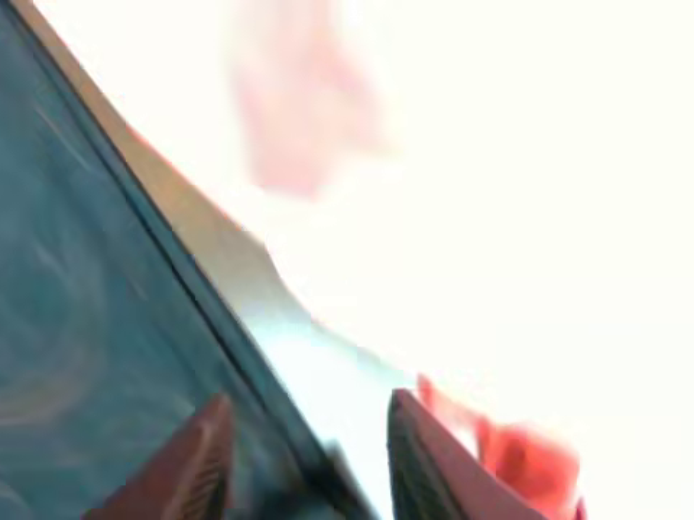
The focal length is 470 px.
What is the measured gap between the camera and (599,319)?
201mm

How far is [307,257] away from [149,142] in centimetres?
8.3

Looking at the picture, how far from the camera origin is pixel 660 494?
211 mm

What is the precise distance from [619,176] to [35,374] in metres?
0.267

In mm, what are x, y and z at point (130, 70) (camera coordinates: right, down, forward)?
(-90, -80, 188)

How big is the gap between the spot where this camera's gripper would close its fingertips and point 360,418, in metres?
0.120

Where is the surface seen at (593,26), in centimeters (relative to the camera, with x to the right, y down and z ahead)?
(9.5, -9.1, 18.9)

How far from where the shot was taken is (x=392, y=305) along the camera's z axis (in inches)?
7.94

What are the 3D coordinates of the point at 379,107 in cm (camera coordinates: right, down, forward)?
(1.3, -6.2, 19.1)

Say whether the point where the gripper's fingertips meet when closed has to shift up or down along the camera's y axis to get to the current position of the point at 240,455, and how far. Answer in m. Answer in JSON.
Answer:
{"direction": "down", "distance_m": 0.055}

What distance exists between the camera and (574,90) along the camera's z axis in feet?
0.628

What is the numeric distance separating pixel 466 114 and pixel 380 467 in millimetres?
155

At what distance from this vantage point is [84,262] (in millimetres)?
199

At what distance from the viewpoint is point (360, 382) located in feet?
0.675

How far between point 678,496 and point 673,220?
0.386 ft

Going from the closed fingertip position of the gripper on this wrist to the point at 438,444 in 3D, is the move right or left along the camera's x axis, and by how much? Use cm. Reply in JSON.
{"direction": "right", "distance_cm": 2.2}

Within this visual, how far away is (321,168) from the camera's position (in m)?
0.194

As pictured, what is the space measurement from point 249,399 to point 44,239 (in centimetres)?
11.6

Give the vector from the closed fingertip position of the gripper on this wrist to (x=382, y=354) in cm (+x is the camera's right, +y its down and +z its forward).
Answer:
(2.3, 0.6, 11.0)

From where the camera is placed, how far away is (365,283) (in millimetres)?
201

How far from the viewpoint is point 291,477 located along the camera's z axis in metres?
0.211

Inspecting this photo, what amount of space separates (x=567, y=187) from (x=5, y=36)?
0.244 m
